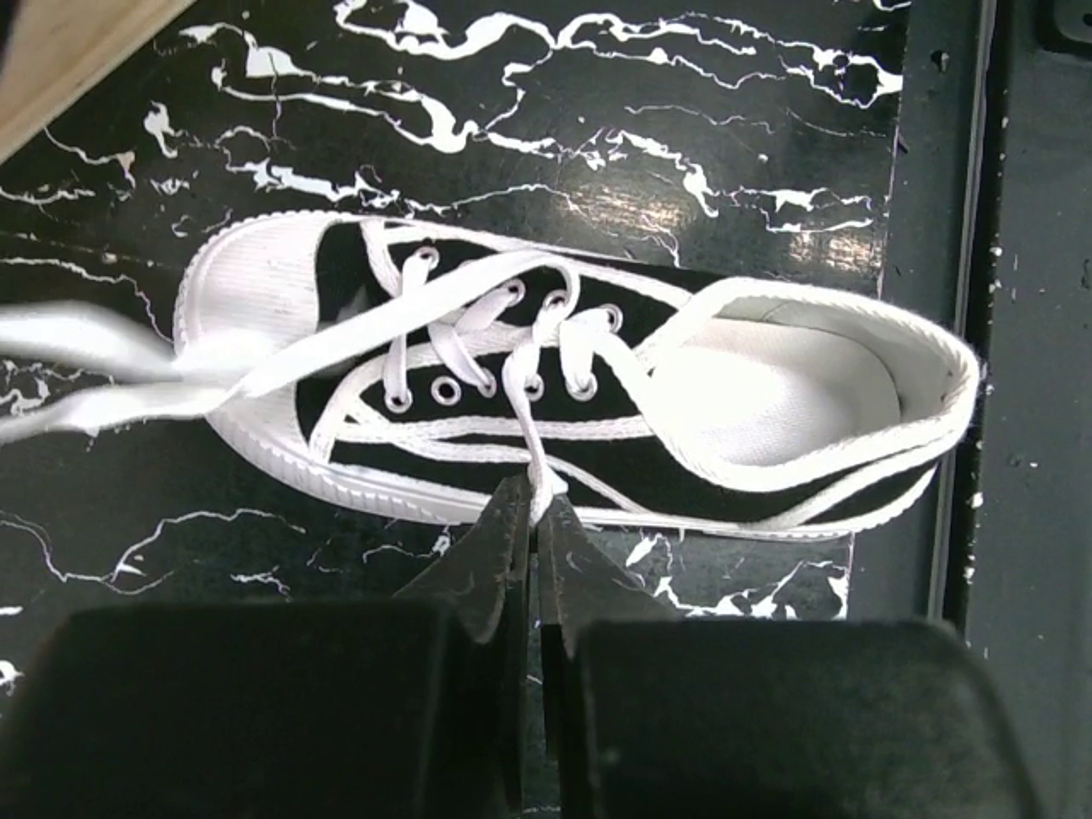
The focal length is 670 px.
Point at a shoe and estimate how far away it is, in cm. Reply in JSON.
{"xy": [719, 405], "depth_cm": 21.3}
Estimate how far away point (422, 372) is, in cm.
19.5
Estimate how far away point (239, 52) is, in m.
0.26
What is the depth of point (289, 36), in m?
0.26
